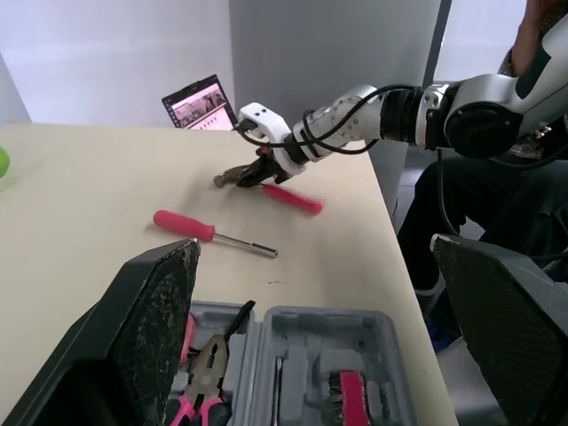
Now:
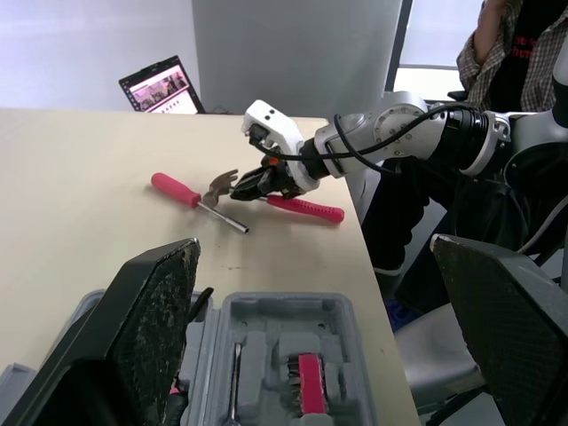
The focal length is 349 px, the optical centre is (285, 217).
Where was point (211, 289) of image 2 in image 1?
[253, 302]
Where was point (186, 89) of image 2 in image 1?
[223, 106]
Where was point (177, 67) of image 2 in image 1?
[216, 85]
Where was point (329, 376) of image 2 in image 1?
[371, 395]
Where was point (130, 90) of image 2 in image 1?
[172, 107]
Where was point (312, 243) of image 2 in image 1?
[351, 260]
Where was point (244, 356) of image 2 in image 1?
[285, 370]
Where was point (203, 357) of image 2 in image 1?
[246, 369]
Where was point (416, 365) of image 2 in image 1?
[456, 389]
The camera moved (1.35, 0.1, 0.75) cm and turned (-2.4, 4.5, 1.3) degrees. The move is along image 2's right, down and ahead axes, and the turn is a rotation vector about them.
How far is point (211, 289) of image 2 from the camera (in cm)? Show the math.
Match in image 1: (253, 302)
Lens distortion: small
Corrected for the turn = (253, 302) rotated by (2.4, -4.5, -1.3) degrees = (227, 288)
Disparity in x = 227 - 211 = 16 px
Pixels from centre = 227 - 285 = -58 px
Depth = (focal length * move right - pixels from centre * move ahead) / disparity = (349 * 1.35 - (-58) * 0.75) / 16 = (471.15 - (-43.5)) / 16 = 514.65 / 16 = 32.2 cm
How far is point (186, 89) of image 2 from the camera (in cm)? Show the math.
Match in image 1: (223, 106)
Lens distortion: small
Corrected for the turn = (223, 106) rotated by (2.4, -4.5, -1.3) degrees = (190, 89)
Disparity in x = 190 - 186 = 4 px, too small to triangulate
Depth by eye ≈ 106.6 cm
